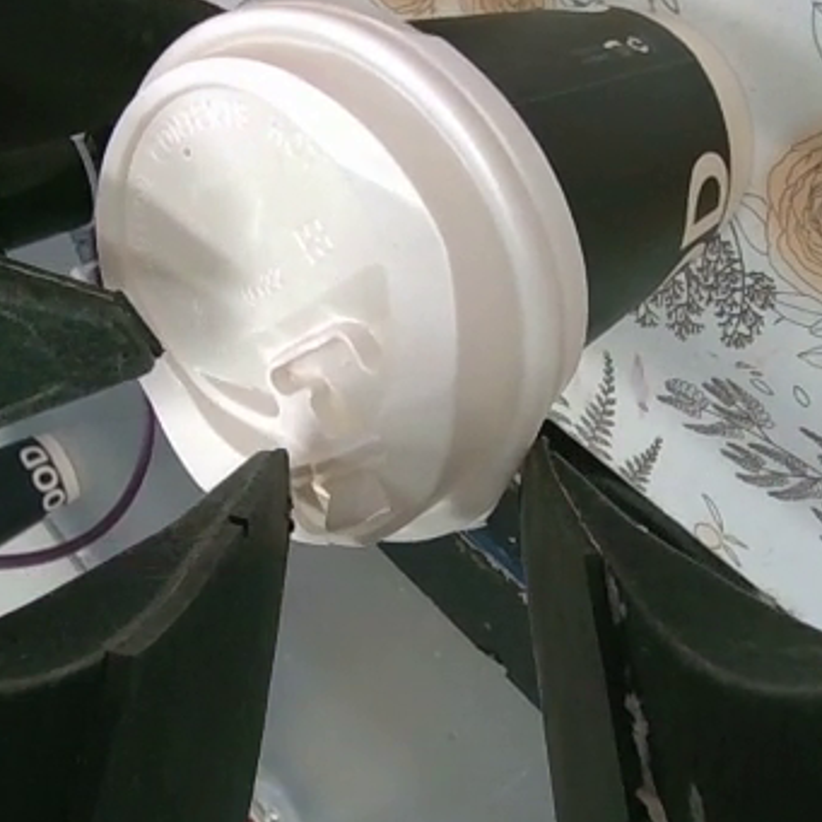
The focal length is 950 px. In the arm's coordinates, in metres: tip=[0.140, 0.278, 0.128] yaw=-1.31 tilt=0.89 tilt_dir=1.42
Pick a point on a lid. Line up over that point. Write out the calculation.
Lid: pixel (333, 227)
Spot straight below the gripper: (404, 474)
Offset right in the picture ≈ -0.012 m
Offset up in the picture ≈ 0.039 m
Picture right, in the arm's axes = (cos(yaw), sin(yaw)) = (cos(-1.31), sin(-1.31)) = (0.258, -0.966)
Picture up, in the arm's axes = (-sin(yaw), cos(yaw)) = (0.966, 0.258)
Move = offset right × picture right + offset up × picture up = -0.012 × (0.258, -0.966) + 0.039 × (0.966, 0.258) = (0.035, 0.022) m
Target = tip + move = (0.140, 0.278) + (0.035, 0.022) = (0.175, 0.300) m
Distance to move = √(0.035² + 0.022²) = 0.041 m
Lined up before the move (within 0.02 m)? 0.041 ≥ 0.02, so no
